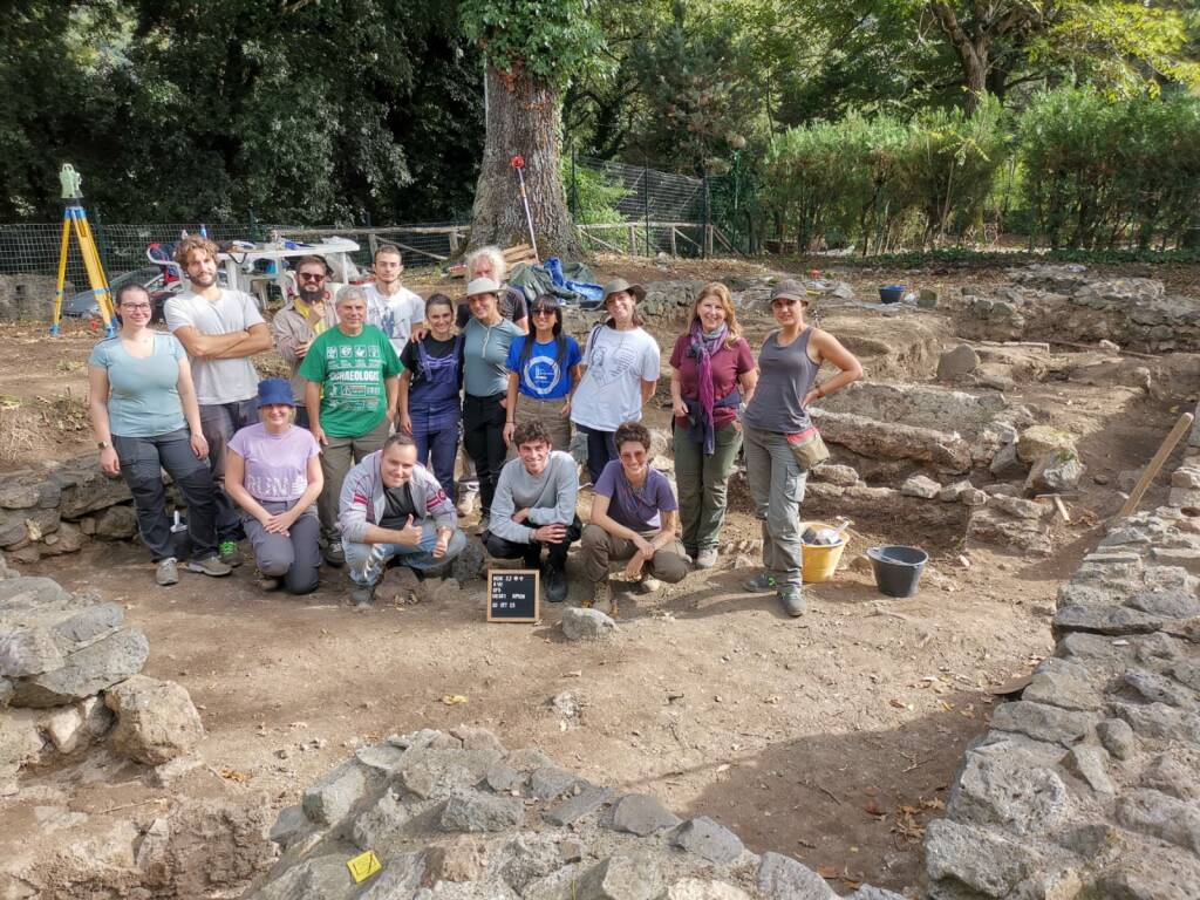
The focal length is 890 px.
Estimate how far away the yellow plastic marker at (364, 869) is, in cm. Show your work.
Opposite edges: (349, 874), (380, 858)
True span across the view ≈ 10.2 cm
Apparent span = √((380 − 349)² + (874 − 858)²) = 35 px
Depth = focal length × true span ÷ apparent span = 890 × 10.2 ÷ 35 = 259.4 cm
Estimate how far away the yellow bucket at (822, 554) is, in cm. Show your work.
Opposite edges: (822, 522), (822, 582)
True span across the view ≈ 36.6 cm
Apparent span = 582 − 522 = 60 px
Depth = focal length × true span ÷ apparent span = 890 × 36.6 ÷ 60 = 542.9 cm
